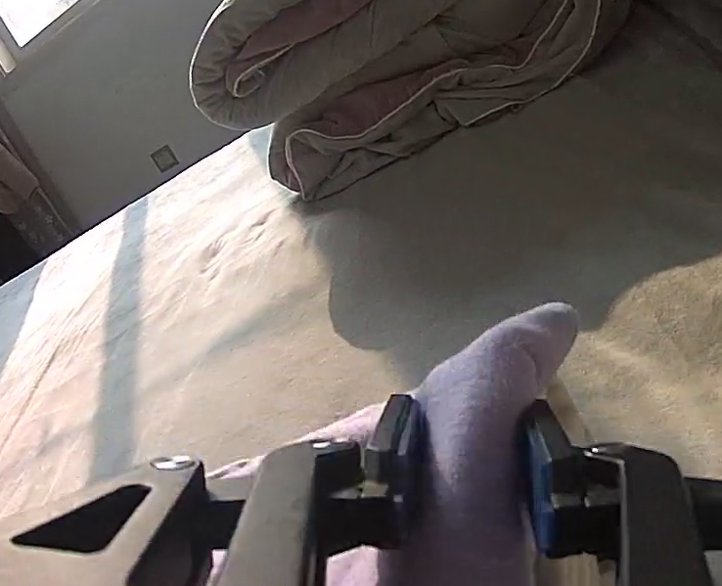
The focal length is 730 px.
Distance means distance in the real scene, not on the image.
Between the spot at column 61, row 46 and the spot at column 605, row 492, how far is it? 2722 mm
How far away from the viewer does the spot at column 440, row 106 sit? 762 mm
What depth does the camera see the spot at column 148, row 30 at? 2352 mm
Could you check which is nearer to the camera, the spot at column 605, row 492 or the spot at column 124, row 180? The spot at column 605, row 492
